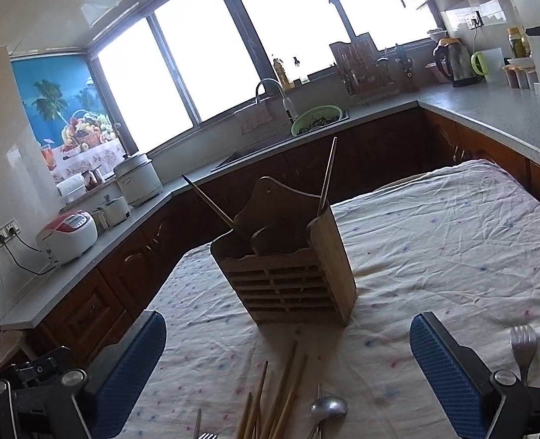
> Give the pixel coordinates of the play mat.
No play mat visible
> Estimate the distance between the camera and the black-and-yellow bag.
No black-and-yellow bag in this image
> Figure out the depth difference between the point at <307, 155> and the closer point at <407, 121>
0.6 ft
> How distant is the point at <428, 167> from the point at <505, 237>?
3.8 ft
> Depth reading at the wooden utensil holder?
1.1 ft
